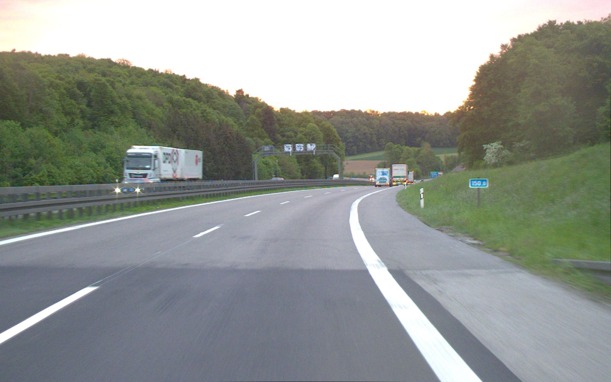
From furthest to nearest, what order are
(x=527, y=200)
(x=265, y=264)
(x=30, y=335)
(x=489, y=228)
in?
1. (x=527, y=200)
2. (x=489, y=228)
3. (x=265, y=264)
4. (x=30, y=335)

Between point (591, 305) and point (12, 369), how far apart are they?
710cm

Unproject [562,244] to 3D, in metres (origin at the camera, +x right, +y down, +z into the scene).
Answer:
(4.56, 1.00, 19.22)

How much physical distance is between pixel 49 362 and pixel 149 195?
35.9 metres

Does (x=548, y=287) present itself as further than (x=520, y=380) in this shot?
Yes

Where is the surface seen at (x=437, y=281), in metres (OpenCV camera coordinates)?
(1.95, 1.38, 15.93)

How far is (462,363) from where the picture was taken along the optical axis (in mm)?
9053

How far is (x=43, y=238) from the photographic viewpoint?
2567 centimetres

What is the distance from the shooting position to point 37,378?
8316 mm

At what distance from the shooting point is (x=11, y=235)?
83.2 ft

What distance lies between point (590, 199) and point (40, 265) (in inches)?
514

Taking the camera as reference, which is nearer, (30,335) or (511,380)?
(511,380)

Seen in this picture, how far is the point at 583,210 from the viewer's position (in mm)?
25336

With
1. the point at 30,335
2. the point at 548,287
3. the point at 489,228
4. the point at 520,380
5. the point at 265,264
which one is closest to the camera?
the point at 520,380

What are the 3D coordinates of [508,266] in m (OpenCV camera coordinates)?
(3.46, 1.33, 18.36)

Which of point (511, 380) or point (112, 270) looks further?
point (112, 270)

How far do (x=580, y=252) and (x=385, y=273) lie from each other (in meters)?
3.03

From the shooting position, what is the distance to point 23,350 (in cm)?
969

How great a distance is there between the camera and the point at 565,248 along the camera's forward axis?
19.1 meters

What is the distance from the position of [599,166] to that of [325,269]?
53.5 feet

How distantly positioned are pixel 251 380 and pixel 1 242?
54.7 feet

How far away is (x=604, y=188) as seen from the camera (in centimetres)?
2744

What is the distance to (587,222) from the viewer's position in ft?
73.0
